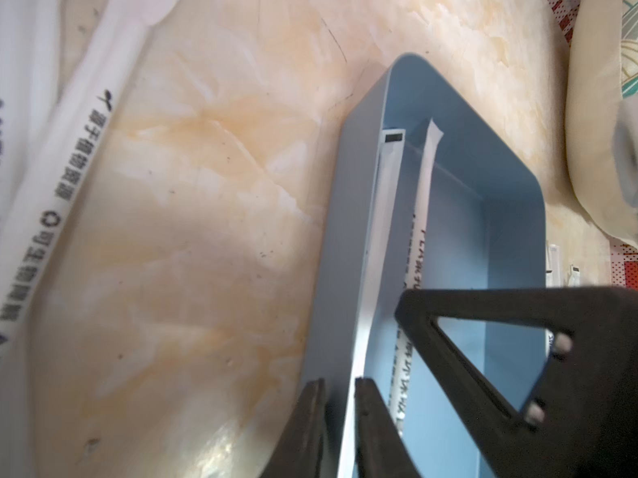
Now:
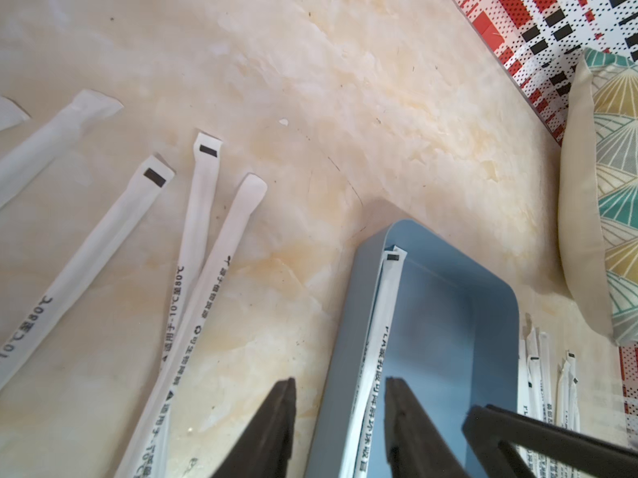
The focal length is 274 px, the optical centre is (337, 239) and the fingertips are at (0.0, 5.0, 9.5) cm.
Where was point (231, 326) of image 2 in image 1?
[139, 224]
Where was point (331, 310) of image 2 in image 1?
[311, 208]
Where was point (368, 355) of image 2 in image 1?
[367, 271]
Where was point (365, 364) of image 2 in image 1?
[364, 285]
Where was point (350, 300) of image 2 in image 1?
[338, 192]
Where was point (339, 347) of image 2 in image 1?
[327, 260]
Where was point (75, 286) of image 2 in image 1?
out of view
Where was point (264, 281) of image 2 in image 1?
[193, 156]
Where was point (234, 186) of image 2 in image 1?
out of view
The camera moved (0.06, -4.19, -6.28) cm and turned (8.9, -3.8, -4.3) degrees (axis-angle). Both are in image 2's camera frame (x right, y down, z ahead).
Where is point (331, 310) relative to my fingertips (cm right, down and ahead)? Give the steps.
Match in image 1: (311, 208)
Lens distortion: small, but non-square pixels can throw off triangulation
Depth ≈ 19.7 cm
Right of the camera ≈ -0.4 cm
Down from the camera ≈ 4.8 cm
Offset = (right, down, depth) − fingertips = (-0.4, 4.8, 19.7) − (0.0, 5.0, 9.5) = (-0.4, -0.2, 10.2) cm
Is that point where the fingertips would close? no
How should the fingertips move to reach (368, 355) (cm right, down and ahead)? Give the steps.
Match in image 1: (367, 271)
Lens distortion: small, but non-square pixels can throw off triangulation
Depth ≈ 19.7 cm
Right of the camera ≈ 2.3 cm
Down from the camera ≈ 7.8 cm
Offset = (right, down, depth) − fingertips = (2.3, 7.8, 19.7) − (0.0, 5.0, 9.5) = (2.3, 2.8, 10.2) cm
Is that point where the fingertips would close? no
